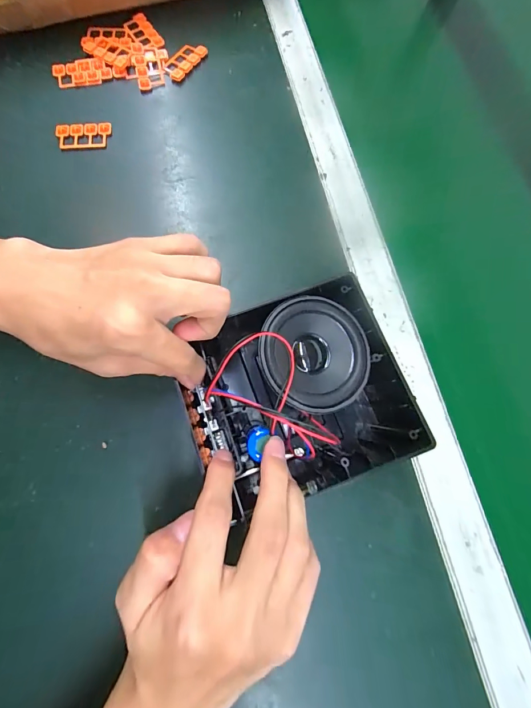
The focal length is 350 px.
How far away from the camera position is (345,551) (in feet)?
0.955

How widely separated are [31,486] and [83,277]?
0.616 ft

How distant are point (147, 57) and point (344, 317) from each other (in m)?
0.350

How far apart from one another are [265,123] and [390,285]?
0.705 feet

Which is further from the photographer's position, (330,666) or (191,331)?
(330,666)

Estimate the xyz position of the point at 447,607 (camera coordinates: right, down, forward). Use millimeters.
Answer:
(124, 166, 293)

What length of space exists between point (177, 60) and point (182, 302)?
32.8cm

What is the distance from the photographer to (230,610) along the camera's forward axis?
0.182 m

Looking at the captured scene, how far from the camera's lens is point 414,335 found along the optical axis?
31.1 centimetres

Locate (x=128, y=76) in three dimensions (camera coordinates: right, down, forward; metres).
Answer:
(-0.147, -0.300, 0.309)

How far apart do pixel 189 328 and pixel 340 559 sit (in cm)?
20.6

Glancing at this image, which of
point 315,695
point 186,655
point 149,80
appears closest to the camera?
point 186,655

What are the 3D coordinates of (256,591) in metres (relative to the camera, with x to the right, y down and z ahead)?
(-0.006, 0.104, 0.187)

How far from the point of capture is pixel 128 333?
0.535ft

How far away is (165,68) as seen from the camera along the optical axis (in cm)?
31.5

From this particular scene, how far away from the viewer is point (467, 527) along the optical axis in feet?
0.986

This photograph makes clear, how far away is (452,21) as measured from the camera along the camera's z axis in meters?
0.598

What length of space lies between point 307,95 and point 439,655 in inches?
19.38

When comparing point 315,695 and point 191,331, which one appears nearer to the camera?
point 191,331

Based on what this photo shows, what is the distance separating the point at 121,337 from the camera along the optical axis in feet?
0.537

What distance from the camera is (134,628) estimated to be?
0.621 ft

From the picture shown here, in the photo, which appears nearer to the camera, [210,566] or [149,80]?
[210,566]

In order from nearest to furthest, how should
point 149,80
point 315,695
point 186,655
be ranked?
point 186,655 → point 315,695 → point 149,80
